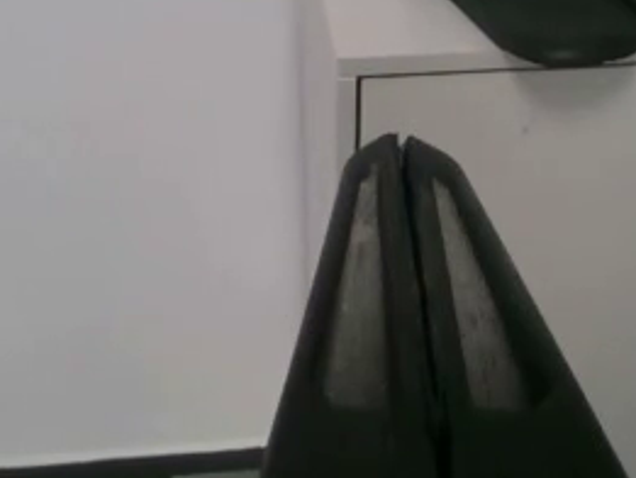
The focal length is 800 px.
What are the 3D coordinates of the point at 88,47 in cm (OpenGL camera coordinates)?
(-19.2, 16.0, -65.8)

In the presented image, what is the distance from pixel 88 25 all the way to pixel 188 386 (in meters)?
0.458

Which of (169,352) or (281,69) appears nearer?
(281,69)

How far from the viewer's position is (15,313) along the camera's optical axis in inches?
33.00

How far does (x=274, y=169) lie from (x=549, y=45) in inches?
17.09

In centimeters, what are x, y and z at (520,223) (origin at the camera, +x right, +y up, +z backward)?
(11.0, 0.9, -43.1)

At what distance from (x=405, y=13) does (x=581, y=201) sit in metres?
0.143

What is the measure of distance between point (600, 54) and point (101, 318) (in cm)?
64.1

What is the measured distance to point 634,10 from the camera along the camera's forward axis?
0.366 meters

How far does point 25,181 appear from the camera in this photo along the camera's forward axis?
0.734m

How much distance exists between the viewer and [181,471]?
102.8cm

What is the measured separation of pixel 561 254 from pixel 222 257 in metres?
0.432

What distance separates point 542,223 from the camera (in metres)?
0.434

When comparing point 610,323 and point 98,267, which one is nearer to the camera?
point 610,323

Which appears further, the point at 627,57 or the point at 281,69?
the point at 281,69

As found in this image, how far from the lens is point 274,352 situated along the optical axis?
35.44 inches

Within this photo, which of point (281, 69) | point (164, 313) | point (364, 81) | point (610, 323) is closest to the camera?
point (364, 81)

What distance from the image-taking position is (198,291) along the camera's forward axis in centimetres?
84.3

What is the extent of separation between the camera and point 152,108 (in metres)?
0.699

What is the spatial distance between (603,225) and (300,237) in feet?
1.290

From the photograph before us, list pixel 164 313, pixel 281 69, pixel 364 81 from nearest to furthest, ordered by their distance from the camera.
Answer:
1. pixel 364 81
2. pixel 281 69
3. pixel 164 313

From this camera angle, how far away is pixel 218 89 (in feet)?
2.270

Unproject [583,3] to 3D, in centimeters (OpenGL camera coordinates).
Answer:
(12.4, 11.0, -36.3)
